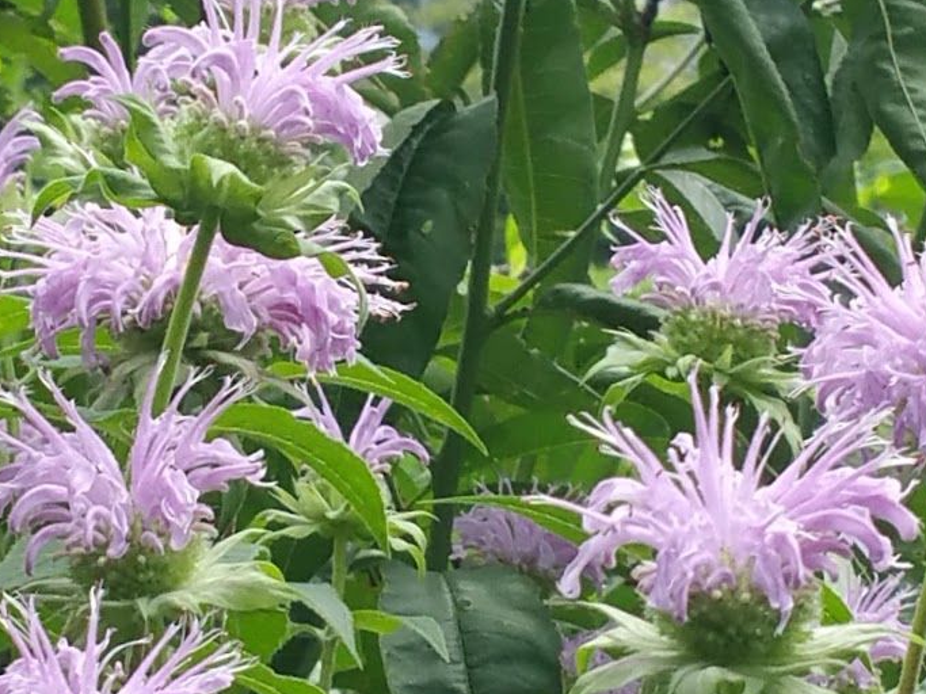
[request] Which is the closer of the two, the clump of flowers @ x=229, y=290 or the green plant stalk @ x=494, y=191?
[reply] the clump of flowers
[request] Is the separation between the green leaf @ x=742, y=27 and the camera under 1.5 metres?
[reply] yes
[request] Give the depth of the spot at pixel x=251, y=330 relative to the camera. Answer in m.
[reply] 0.518 metres
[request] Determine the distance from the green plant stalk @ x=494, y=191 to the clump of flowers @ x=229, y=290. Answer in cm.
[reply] 16.1 centimetres
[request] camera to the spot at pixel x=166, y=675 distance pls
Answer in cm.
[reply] 48.6 centimetres
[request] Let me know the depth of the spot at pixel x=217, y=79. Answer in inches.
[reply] 20.5 inches
